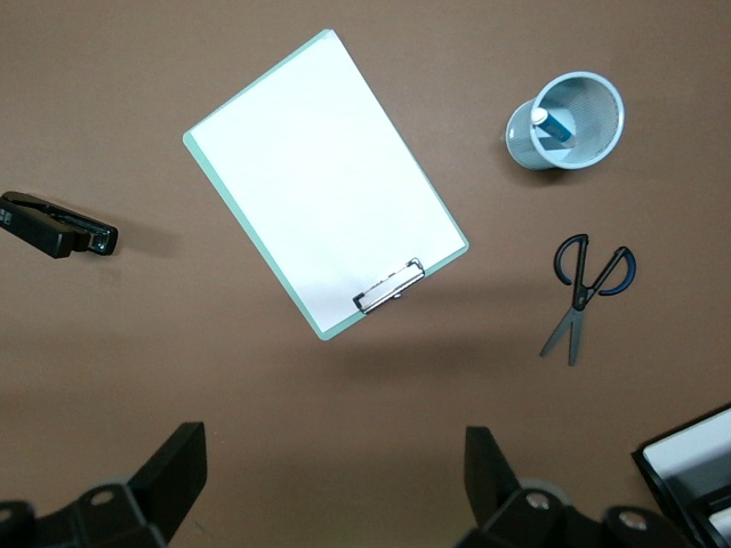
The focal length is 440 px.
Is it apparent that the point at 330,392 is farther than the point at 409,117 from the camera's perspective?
Yes

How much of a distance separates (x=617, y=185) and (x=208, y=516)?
0.687 m

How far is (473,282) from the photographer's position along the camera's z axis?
0.544 m

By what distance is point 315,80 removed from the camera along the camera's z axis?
1.700 ft

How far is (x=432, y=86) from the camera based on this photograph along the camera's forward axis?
20.21 inches

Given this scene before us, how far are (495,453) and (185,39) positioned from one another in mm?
575

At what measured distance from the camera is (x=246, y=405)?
58.5 centimetres

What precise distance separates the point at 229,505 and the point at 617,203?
0.639m

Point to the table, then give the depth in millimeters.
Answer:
(332, 468), 591 millimeters

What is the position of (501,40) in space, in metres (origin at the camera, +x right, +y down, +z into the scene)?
(0.153, -0.269, 0.501)

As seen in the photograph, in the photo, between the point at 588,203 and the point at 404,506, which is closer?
the point at 588,203

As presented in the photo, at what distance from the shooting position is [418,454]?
581 mm

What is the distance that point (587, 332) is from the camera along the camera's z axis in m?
0.545

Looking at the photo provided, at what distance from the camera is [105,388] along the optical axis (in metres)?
0.593

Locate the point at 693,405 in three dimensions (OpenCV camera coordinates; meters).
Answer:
(0.409, 0.163, 0.550)

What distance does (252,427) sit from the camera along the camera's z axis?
58.9 centimetres

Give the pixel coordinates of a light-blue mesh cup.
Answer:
[565, 120]

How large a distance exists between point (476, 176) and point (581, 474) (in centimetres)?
40.8
